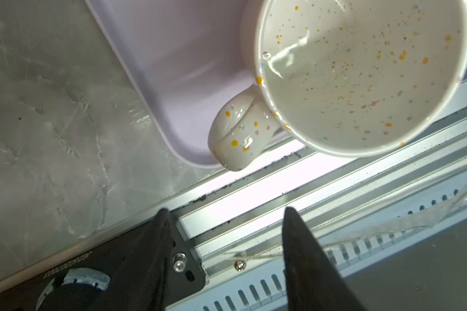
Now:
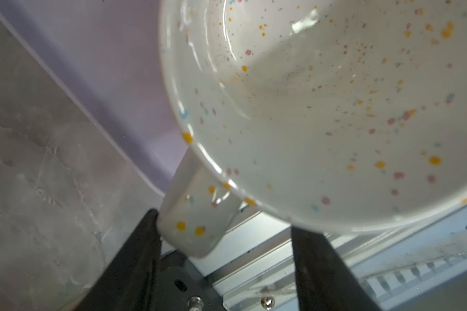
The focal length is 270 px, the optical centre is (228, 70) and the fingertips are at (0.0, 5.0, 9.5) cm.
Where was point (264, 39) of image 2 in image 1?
[278, 46]
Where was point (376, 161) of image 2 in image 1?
[354, 125]
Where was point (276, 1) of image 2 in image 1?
[291, 20]
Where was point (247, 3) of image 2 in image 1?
[271, 17]
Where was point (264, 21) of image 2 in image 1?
[280, 33]
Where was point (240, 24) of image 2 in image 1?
[264, 32]
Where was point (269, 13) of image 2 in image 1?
[285, 28]
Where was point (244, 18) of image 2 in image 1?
[267, 27]
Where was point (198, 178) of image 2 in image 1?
[251, 112]
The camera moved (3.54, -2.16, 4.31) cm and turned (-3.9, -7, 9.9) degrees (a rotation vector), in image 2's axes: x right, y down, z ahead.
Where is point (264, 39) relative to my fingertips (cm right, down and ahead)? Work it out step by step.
In image 1: (278, 46)
Lens distortion: small
Corrected for the turn = (278, 46) rotated by (3.9, 7, -9.9) degrees = (307, 15)
Disparity in x = 307 − 264 = 43 px
Pixels from centre = 307 − 228 = 79 px
Depth = (focal length × move right − pixels from centre × move ahead) ÷ disparity = (270 × 3.54 − 79 × 4.31) ÷ 43 = (955.8 − 340.49) ÷ 43 = 615.31 ÷ 43 = 14.3 cm
Right of the camera = (x − centre x) × depth ÷ focal length = (264 − 228) × 14.3 ÷ 270 = 1.9 cm
Down from the camera = (y − centre y) × depth ÷ focal length = (39 − 70) × 14.3 ÷ 270 = -1.6 cm
Offset = (right, down, depth) − fingertips = (1.9, -1.6, 14.3) − (0.0, 5.0, 9.5) = (1.9, -6.6, 4.8) cm
Would the fingertips close on that exact spot? no
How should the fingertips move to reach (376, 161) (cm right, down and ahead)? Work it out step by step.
In image 1: (354, 125)
Lens distortion: small
Corrected for the turn = (354, 125) rotated by (3.9, 7, -9.9) degrees = (402, 83)
Disparity in y = 83 − 161 = -78 px
Pixels from centre = 83 − 70 = 13 px
Depth = (focal length × move down − pixels from centre × move ahead) ÷ disparity = (270 × (-2.16) − 13 × 4.31) ÷ (-78) = (-583.2 − 56.03) ÷ (-78) = -639.23 ÷ (-78) = 8.2 cm
Right of the camera ≈ 4.5 cm
Down from the camera ≈ 2.6 cm
Offset = (right, down, depth) − fingertips = (4.5, 2.6, 8.2) − (0.0, 5.0, 9.5) = (4.5, -2.4, -1.3) cm
Would the fingertips close on that exact spot? no
